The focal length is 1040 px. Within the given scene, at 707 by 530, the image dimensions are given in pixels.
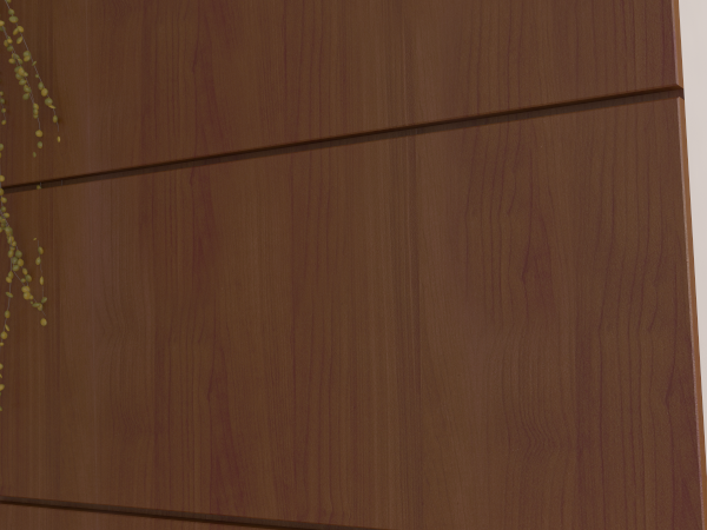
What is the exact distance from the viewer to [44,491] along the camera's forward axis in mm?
1289

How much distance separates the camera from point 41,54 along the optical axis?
131cm

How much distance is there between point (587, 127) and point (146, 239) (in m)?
0.53

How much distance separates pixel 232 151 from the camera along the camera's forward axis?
115cm

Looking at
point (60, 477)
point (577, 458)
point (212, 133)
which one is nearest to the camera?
point (577, 458)

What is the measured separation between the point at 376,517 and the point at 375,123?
0.40 meters

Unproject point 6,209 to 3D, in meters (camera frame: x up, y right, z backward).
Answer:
(0.07, -0.45, -1.34)

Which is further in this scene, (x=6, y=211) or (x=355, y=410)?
(x=6, y=211)

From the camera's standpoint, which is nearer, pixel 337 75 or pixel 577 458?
pixel 577 458

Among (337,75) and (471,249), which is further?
(337,75)

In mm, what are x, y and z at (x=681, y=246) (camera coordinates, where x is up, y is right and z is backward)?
(16, 279, -901)

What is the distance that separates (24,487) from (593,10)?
2.91 feet

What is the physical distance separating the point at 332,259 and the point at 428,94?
0.19 metres

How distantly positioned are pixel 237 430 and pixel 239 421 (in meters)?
0.01

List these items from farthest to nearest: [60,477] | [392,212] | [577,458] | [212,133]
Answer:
[60,477]
[212,133]
[392,212]
[577,458]

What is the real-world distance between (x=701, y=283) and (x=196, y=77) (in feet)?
1.94

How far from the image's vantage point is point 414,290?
1031 mm

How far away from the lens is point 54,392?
1284 millimetres

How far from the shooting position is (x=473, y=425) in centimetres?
100

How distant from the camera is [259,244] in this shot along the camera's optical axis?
1129 mm

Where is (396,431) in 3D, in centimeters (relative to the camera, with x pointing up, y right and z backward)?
(-16, 4, -104)

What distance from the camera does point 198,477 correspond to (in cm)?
116

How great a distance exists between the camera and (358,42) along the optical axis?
107 cm
